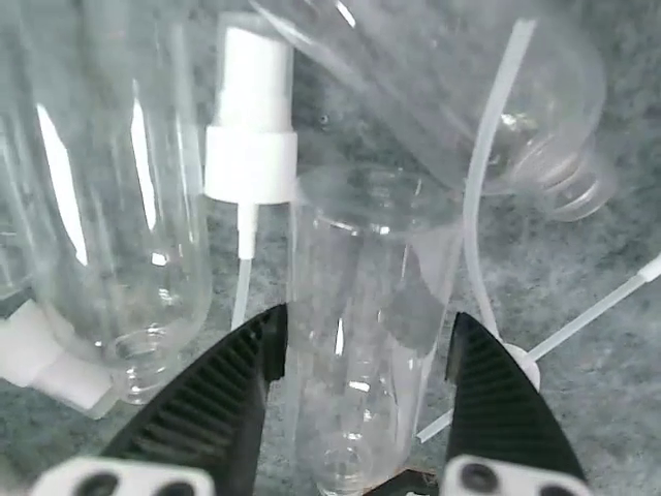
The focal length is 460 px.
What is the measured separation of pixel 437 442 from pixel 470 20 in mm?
151

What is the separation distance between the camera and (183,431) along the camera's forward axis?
0.288 ft

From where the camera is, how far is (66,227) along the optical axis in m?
0.141

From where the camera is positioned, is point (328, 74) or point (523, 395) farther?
point (328, 74)

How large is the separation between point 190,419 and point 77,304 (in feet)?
0.274

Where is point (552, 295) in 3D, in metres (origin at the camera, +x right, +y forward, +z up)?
(0.070, 0.155, -0.015)

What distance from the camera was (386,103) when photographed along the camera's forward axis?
130mm

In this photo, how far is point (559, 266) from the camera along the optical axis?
0.150 m

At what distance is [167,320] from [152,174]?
5.0cm

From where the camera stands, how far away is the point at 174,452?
83 millimetres

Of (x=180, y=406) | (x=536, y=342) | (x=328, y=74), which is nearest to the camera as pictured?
(x=180, y=406)

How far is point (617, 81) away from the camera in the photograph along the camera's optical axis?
12.8 centimetres

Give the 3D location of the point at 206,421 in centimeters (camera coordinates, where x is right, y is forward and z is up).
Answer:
(-2.6, 9.1, -3.4)

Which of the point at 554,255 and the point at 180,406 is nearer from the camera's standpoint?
the point at 180,406

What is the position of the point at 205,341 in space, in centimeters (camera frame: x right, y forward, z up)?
(-4.6, 16.0, -3.2)

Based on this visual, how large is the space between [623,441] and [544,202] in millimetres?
111

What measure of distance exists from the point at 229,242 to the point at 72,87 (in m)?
0.059

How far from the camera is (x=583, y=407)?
17.5cm

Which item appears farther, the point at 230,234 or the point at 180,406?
the point at 230,234

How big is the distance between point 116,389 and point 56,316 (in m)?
0.033

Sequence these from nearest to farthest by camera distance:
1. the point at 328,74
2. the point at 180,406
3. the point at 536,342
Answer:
the point at 180,406
the point at 328,74
the point at 536,342

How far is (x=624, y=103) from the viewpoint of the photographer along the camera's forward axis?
13.0 cm

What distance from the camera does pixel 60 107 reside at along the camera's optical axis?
0.127 metres
